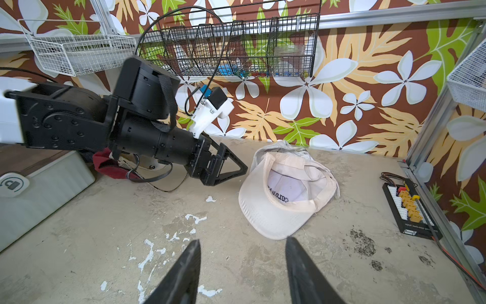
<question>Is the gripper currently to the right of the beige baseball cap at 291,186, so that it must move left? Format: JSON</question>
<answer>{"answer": false}</answer>
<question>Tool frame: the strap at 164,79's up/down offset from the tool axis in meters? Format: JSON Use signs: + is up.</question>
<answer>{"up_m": 0.067}</answer>
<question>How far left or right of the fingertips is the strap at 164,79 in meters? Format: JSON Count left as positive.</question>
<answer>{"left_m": 0.102}</answer>
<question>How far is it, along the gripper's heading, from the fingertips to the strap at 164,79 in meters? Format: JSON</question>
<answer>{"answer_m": 0.173}</answer>
